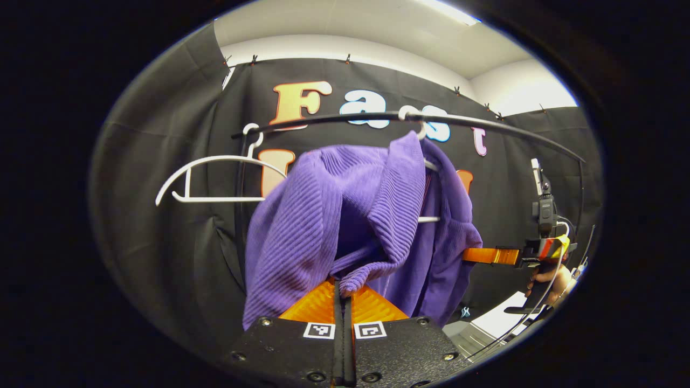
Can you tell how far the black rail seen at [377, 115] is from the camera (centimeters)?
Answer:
23.9 centimeters or so.
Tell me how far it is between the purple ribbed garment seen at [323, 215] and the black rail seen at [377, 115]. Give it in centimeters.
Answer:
Estimated: 21.1 centimeters.
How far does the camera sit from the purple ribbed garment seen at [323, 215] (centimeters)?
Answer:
Roughly 12.1 centimeters from the viewpoint.
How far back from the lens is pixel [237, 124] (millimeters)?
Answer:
Roughly 647 millimeters.
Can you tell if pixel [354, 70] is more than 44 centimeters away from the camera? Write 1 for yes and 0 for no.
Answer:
1
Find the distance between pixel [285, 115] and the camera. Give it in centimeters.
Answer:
64.7 centimeters.
